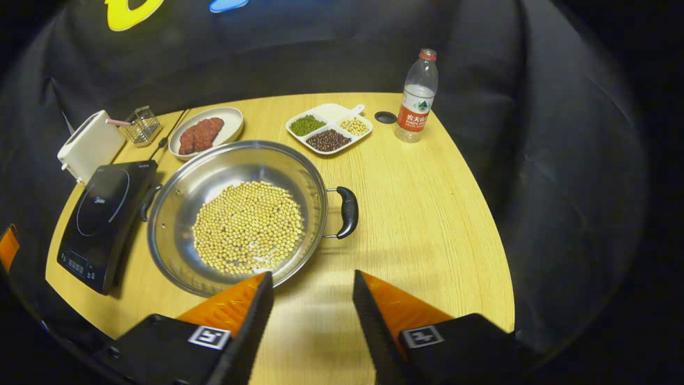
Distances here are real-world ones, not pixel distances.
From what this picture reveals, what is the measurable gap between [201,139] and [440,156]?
1.672 feet

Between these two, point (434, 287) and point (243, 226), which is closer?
point (434, 287)

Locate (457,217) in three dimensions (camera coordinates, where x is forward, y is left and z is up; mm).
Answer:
(322, -185, -46)

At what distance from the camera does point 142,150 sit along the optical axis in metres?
0.423

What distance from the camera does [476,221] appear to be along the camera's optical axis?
316 mm

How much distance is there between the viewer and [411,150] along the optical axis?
0.417 meters

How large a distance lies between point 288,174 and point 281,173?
0.014 m

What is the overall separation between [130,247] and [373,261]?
420mm

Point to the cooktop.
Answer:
[100,223]

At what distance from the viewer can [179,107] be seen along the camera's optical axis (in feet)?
1.752

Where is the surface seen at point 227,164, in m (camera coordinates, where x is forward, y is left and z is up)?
(0.333, 0.189, 0.052)

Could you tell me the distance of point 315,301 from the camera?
9.61 inches

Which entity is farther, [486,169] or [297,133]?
[486,169]

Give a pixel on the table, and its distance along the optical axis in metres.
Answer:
(423, 219), 0.320 metres

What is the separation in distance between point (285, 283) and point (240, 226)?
122mm

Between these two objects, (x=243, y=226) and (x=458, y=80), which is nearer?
(x=243, y=226)

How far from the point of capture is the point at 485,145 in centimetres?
73.5

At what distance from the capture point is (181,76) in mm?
448

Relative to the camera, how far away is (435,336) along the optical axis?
65 mm
